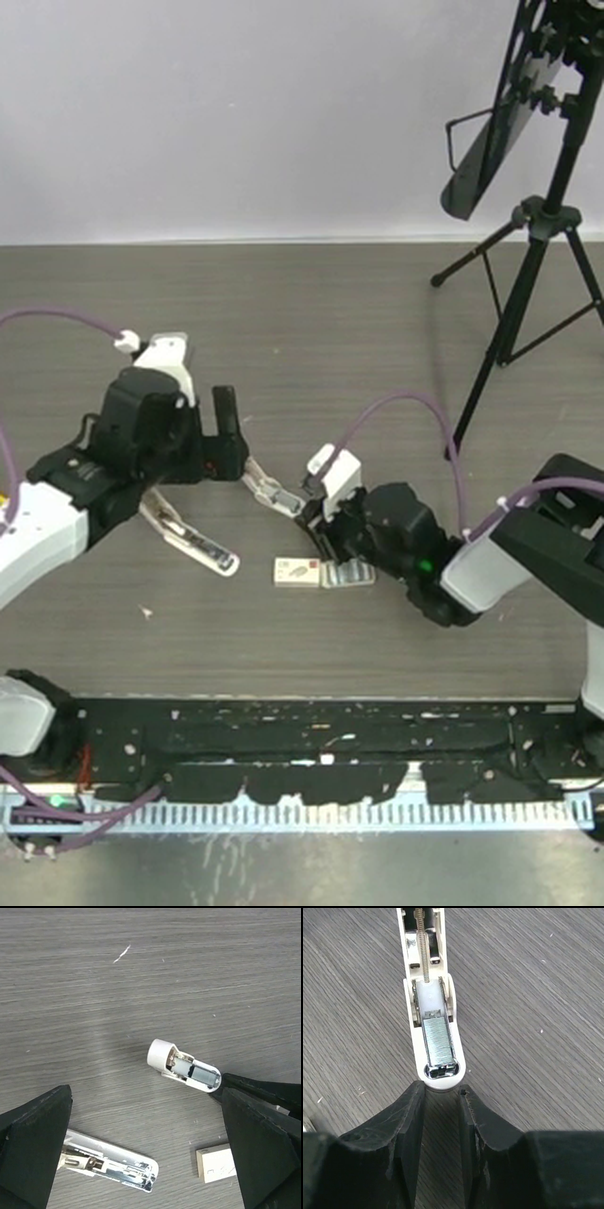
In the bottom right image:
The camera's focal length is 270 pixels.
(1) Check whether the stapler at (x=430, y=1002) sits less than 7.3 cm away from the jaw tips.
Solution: Yes
